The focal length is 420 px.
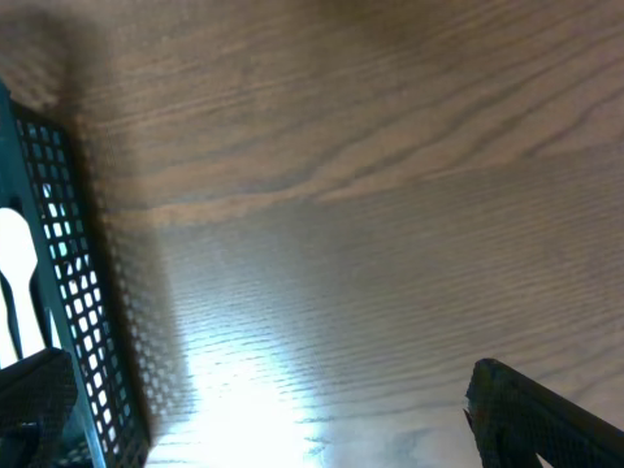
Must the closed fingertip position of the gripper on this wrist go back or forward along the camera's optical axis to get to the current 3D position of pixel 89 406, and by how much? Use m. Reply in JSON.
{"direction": "forward", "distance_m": 0.133}

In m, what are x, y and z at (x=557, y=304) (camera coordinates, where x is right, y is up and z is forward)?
(0.171, -0.050, 0.315)

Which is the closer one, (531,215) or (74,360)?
(74,360)

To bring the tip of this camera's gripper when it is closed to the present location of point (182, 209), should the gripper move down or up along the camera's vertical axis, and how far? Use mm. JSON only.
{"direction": "up", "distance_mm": 52}

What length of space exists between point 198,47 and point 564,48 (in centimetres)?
24.6

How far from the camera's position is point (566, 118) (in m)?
0.301

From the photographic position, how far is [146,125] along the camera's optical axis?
0.951 feet

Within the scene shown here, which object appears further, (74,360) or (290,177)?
(290,177)

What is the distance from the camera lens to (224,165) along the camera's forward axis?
29.5 centimetres

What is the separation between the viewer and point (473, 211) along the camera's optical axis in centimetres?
30.6

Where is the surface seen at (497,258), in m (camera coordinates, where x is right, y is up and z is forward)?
(0.128, -0.017, 0.310)

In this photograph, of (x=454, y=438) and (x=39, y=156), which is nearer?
(x=39, y=156)

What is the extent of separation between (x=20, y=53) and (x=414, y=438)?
40.3 centimetres

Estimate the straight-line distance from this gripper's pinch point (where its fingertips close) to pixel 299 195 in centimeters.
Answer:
21.4

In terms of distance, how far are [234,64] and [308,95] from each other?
0.056m

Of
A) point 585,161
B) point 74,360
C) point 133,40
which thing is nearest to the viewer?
point 74,360

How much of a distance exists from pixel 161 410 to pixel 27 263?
148mm

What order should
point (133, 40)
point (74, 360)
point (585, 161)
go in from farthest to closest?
point (585, 161) → point (133, 40) → point (74, 360)

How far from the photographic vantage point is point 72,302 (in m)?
0.240

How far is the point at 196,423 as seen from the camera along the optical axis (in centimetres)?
31.6

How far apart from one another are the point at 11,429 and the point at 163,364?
0.835ft

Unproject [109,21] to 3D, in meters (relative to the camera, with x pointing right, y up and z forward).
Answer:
(-0.142, 0.150, 0.281)

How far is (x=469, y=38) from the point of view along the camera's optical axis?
0.959 feet

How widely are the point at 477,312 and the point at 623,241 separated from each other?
0.356 ft

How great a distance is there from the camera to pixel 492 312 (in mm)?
314

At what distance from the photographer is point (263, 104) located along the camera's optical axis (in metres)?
0.292

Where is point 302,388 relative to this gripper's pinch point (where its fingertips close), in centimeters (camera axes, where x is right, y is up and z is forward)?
(0.2, -8.0, 22.1)
